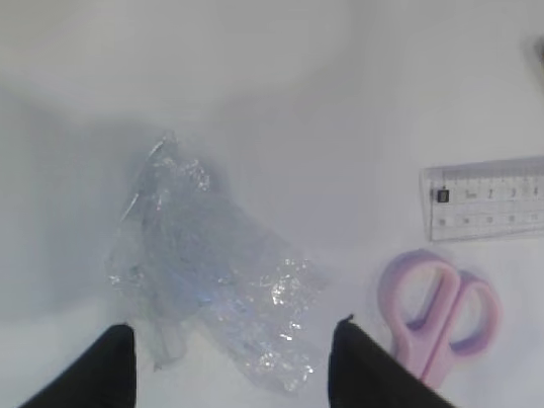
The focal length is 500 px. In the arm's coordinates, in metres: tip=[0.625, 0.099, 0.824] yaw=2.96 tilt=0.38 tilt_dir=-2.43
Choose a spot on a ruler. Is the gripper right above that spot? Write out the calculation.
Ruler: at (488, 199)
Going straight down, the gripper lands at: (197, 310)
Gap right in the picture ≈ 0.111 m
Gap up in the picture ≈ 0.038 m
Picture right, in the arm's axes = (cos(yaw), sin(yaw)) = (cos(2.96), sin(2.96)) = (-0.984, 0.181)
Picture up, in the arm's axes = (-sin(yaw), cos(yaw)) = (-0.181, -0.984)
Move = gap right · picture right + gap up · picture up = 0.111 · (-0.984, 0.181) + 0.038 · (-0.181, -0.984) = (-0.116, -0.017) m
New position = tip + move = (0.625, 0.099) + (-0.116, -0.017) = (0.509, 0.082) m
Distance to move = √((-0.116)² + (-0.017)²) = 0.117 m
Lined up (within 0.02 m)? 0.117 ≥ 0.02, so no
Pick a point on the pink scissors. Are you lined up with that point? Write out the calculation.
Pink scissors: at (428, 353)
Going straight down, the gripper lands at: (197, 310)
Gap right in the picture ≈ 0.087 m
Gap up in the picture ≈ -0.020 m
Picture right, in the arm's axes = (cos(yaw), sin(yaw)) = (cos(2.96), sin(2.96)) = (-0.984, 0.181)
Picture up, in the arm's axes = (-sin(yaw), cos(yaw)) = (-0.181, -0.984)
Move = gap right · picture right + gap up · picture up = 0.087 · (-0.984, 0.181) + (-0.020) · (-0.181, -0.984) = (-0.082, 0.035) m
New position = tip + move = (0.625, 0.099) + (-0.082, 0.035) = (0.543, 0.134) m
Distance to move = √((-0.082)² + 0.035²) = 0.089 m
Lined up (within 0.02 m)? 0.089 ≥ 0.02, so no
